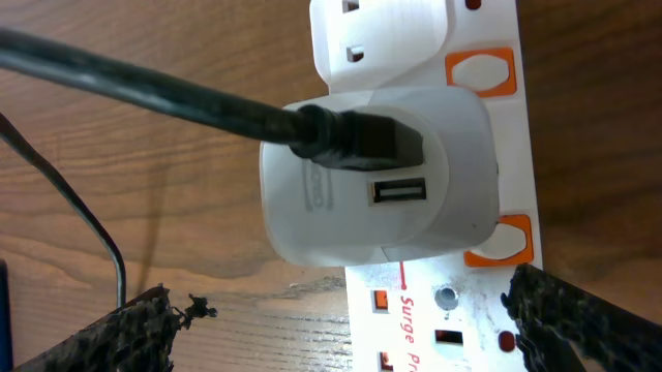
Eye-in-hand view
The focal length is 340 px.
how much sideways and how much vertical for the gripper to target the white adapter at pixel 348,217
Answer: Translate 0 inches to the right and 1 inch up.
Give the depth of the white adapter at pixel 348,217 relative to the camera.
Answer: That's 4 inches.
